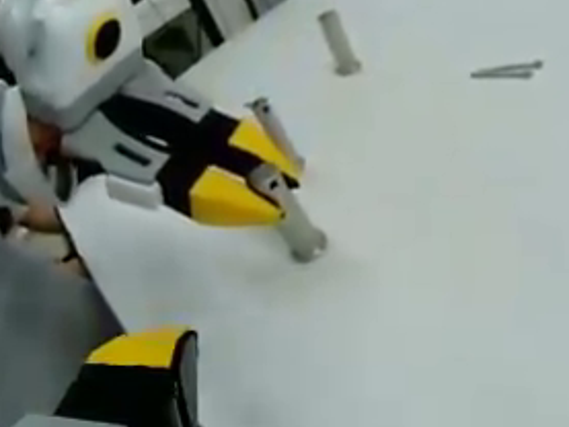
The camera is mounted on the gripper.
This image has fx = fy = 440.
The spot at pixel (x=263, y=350) appears at a camera distance of 236 mm.
Between the spot at pixel (x=559, y=245) and the spot at pixel (x=212, y=7), the one lying at greater depth is the spot at pixel (x=212, y=7).
The spot at pixel (x=354, y=306) is at a depth of 227 mm.
The Euclidean distance from the spot at pixel (x=212, y=7) to the spot at pixel (x=350, y=350) measures 2182 mm.
When the spot at pixel (x=116, y=228) and the spot at pixel (x=138, y=267) are compared by distance to the camera, the closer is the spot at pixel (x=138, y=267).
